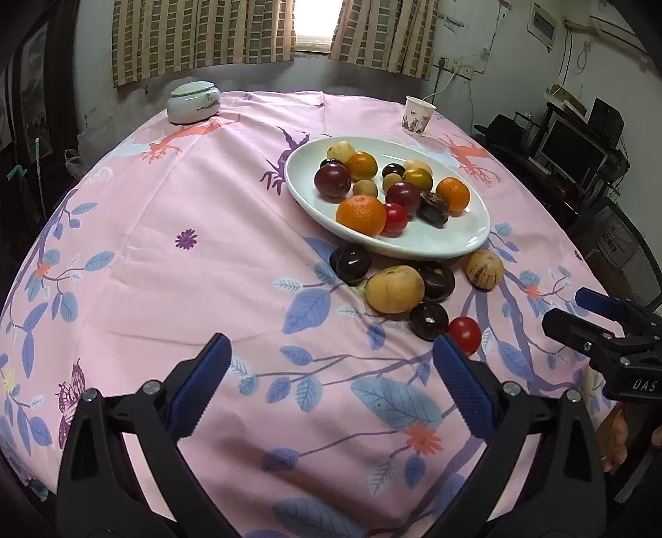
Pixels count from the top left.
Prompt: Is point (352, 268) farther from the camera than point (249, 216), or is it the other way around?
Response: Point (249, 216)

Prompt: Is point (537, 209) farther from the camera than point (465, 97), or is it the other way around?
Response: Point (465, 97)

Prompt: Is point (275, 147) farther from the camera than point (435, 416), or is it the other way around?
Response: Point (275, 147)

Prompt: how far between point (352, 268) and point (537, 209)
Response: About 44.0 cm

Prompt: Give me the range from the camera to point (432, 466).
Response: About 11.0 cm

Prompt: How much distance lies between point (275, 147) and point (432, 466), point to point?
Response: About 43.9 cm

